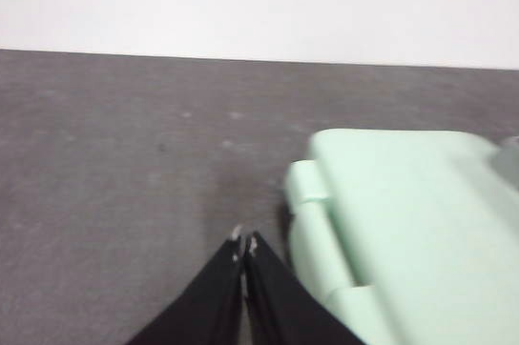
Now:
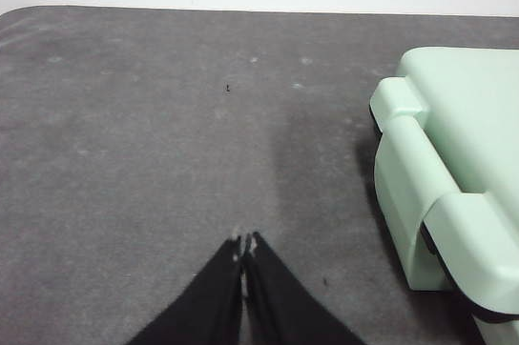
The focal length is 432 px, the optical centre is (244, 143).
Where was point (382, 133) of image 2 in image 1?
[293, 215]
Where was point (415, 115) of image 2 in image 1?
[321, 201]
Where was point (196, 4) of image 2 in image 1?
[131, 50]
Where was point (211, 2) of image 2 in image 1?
[146, 48]
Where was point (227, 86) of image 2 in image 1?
[161, 145]
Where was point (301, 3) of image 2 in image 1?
[233, 51]
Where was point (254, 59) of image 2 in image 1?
[187, 114]
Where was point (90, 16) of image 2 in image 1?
[21, 62]
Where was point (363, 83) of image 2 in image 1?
[286, 140]
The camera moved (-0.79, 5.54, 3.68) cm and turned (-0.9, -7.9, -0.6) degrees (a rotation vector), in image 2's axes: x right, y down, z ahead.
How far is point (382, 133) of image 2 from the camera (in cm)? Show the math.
In image 1: (293, 215)
Lens distortion: small
Without the rotation = (293, 215) rotated by (0.9, 7.9, 0.6) degrees = (354, 211)
Shift in y = 211 - 133 = 78 px
Pixels from centre = 211 - 143 = 68 px
Depth = (focal length * move down - pixels from centre * move ahead) / shift = (432 * 5.54 - 68 * 3.68) / 78 = (2393.28 - 250.24) / 78 = 2143.04 / 78 = 27.5 cm
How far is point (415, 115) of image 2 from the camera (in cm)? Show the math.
In image 1: (321, 201)
Lens distortion: small
Without the rotation = (321, 201) rotated by (0.9, 7.9, 0.6) degrees = (384, 197)
Shift in y = 197 - 115 = 82 px
Pixels from centre = 197 - 143 = 54 px
Depth = (focal length * move down - pixels from centre * move ahead) / shift = (432 * 5.54 - 54 * 3.68) / 82 = (2393.28 - 198.72) / 82 = 2194.56 / 82 = 26.8 cm
